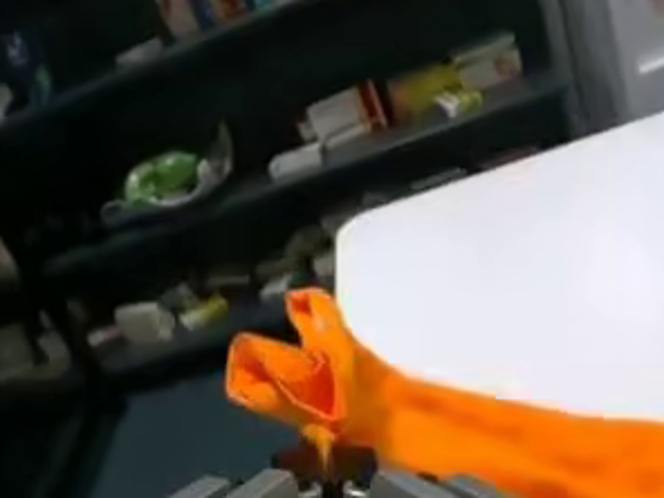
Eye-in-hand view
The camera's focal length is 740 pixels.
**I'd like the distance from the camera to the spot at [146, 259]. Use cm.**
207.1 cm

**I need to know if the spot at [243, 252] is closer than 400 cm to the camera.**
Yes

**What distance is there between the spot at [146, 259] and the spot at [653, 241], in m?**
1.757 m

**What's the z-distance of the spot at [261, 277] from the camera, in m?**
2.053 m

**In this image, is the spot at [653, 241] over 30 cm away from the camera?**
Yes

